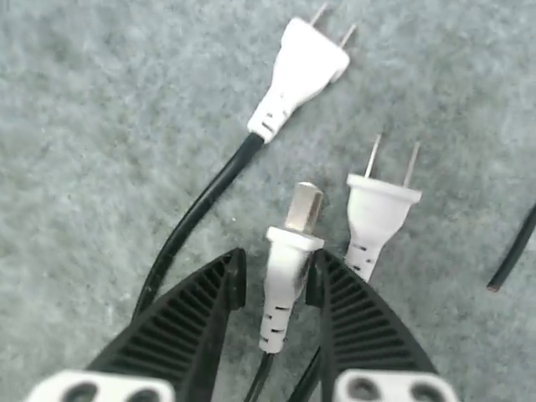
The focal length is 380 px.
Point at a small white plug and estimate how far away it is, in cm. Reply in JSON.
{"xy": [293, 240], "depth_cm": 12.6}
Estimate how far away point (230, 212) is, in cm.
13.6
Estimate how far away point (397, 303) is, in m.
0.15
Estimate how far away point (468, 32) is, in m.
0.16
